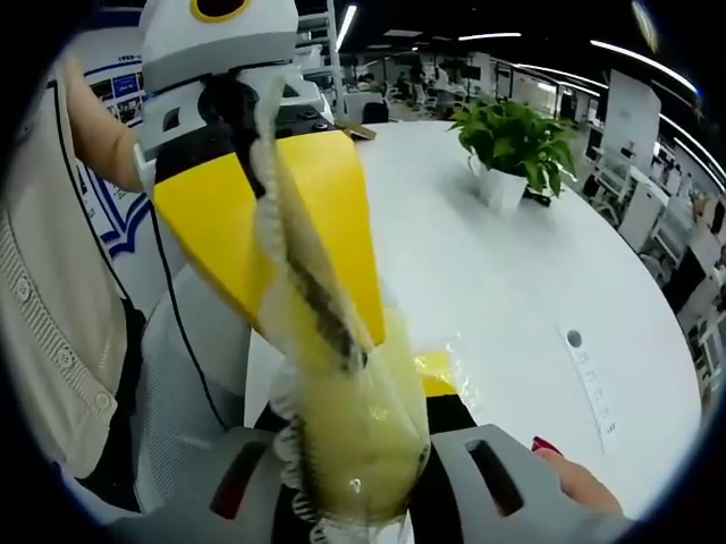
* **the white table near x=499, y=272 to the surface at x=540, y=117 straight line:** 417 mm
* **the potted plant near x=514, y=142 depth (from camera):** 432 mm
* **the white table near x=499, y=272 depth estimate:** 448 mm
